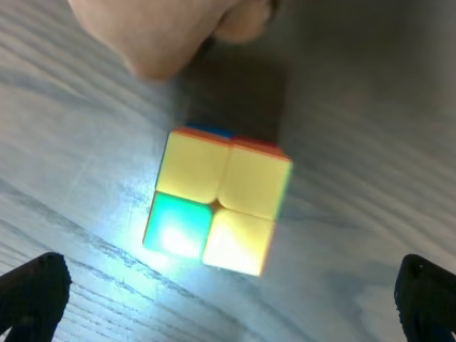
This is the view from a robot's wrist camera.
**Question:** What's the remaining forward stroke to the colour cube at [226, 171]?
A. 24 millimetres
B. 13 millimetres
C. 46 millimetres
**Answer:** C.

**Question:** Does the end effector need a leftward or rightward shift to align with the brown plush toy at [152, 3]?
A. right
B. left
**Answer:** B.

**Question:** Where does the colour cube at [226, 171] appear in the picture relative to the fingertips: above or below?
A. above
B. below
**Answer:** A.

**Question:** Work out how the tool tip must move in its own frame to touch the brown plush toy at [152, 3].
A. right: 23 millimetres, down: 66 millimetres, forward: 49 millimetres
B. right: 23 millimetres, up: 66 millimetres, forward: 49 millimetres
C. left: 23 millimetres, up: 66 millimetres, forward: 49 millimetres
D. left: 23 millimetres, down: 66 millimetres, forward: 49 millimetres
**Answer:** C.

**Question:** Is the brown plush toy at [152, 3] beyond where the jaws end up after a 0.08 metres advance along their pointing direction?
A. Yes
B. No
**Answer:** B.

